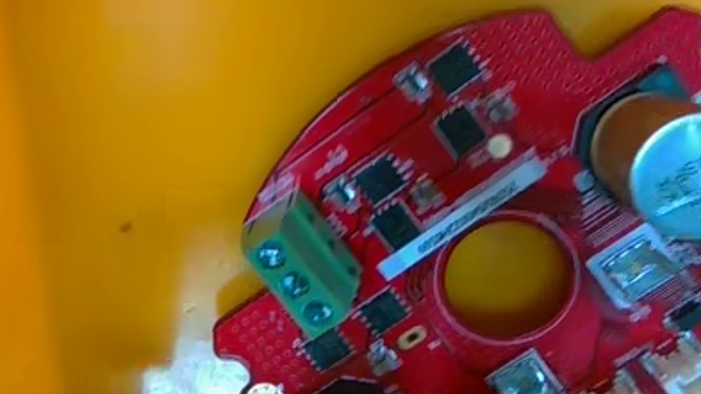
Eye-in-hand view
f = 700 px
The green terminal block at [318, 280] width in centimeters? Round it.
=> 2
